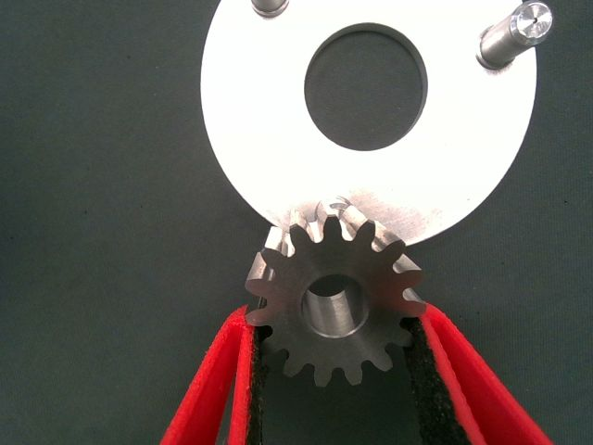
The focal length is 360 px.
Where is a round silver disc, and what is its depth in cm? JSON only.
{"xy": [419, 184], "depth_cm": 14.9}
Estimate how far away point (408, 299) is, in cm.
8.1
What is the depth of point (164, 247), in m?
0.165
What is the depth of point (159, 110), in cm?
15.5
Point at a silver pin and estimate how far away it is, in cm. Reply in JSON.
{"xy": [523, 30], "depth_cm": 11.4}
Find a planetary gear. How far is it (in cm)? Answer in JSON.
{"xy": [340, 306], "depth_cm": 9.4}
